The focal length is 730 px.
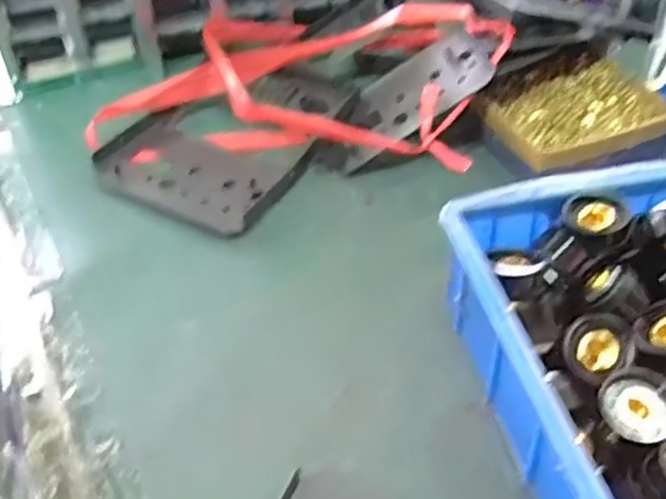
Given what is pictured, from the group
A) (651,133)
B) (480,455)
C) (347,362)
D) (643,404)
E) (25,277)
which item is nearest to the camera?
(643,404)

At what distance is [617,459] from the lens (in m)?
0.368

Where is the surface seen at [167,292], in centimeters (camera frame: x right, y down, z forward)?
(-11.4, 3.0, 50.4)

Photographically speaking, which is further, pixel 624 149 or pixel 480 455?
pixel 624 149

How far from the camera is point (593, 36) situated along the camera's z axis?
0.640 meters

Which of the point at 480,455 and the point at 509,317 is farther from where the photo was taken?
the point at 480,455

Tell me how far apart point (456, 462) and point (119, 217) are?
12.03 inches

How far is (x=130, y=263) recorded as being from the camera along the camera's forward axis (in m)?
0.519

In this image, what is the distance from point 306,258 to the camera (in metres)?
0.538

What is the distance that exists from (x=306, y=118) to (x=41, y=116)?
25.8 centimetres

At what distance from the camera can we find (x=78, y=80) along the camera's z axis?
2.397 ft

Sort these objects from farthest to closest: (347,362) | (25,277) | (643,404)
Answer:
1. (25,277)
2. (347,362)
3. (643,404)

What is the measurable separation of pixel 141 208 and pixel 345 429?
0.805 ft

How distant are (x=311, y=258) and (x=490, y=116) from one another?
0.195 meters

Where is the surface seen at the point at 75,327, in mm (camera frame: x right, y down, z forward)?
(-169, 51, 482)

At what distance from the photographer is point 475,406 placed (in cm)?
43.2

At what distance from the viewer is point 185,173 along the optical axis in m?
0.587

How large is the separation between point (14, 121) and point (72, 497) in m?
0.391

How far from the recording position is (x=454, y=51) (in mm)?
603

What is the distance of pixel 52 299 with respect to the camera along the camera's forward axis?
0.496 meters

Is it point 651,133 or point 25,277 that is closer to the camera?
point 25,277

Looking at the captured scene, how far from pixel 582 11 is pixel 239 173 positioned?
32.8 cm

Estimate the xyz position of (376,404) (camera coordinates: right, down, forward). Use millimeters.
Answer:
(26, 92, 438)
